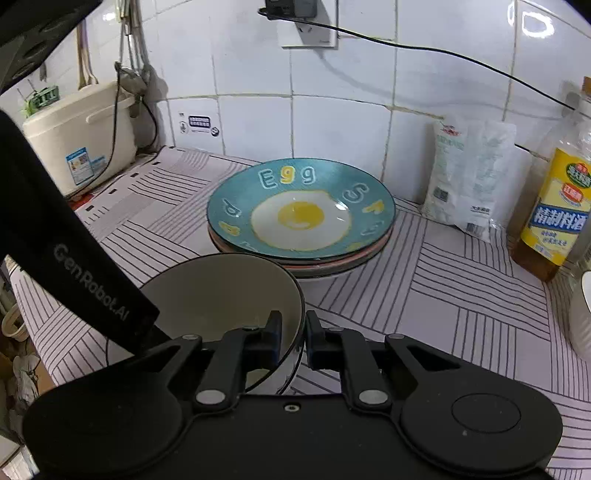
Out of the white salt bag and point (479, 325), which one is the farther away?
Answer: white salt bag
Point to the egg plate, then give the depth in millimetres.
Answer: (301, 209), 314 mm
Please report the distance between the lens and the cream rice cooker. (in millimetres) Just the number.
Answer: 356
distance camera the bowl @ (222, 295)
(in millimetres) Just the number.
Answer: 185
